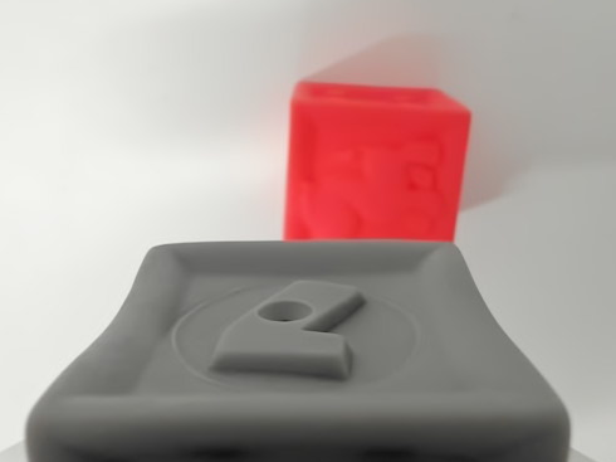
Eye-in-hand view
Prompt: When you look at this picture and think about how far things are from the camera, which would you say is nearer, the spot at pixel (352, 200) or the spot at pixel (142, 120)?
Response: the spot at pixel (352, 200)

Prompt: How far back from the lens is the spot at pixel (444, 19), in centimetres? No need to be exact. Spell it out.
Response: twenty-three centimetres

Prompt: Any idea how far the spot at pixel (605, 244) is from the spot at pixel (243, 146), in centimetres? No need to be exact. Spell it out.
Response: fifteen centimetres

Prompt: From this vantage point, how far off is the spot at pixel (243, 146), in centimetres? No need to be exact. Spell it out.
Response: twenty-four centimetres

Prompt: How far back from the lens is the spot at pixel (605, 244), in centimetres? No need to be exact. Spell it out.
Response: twenty-five centimetres

Prompt: What's the depth of the spot at pixel (592, 355) in this frame, in centimetres? No need to be exact. Spell it out.
Response: twenty-seven centimetres

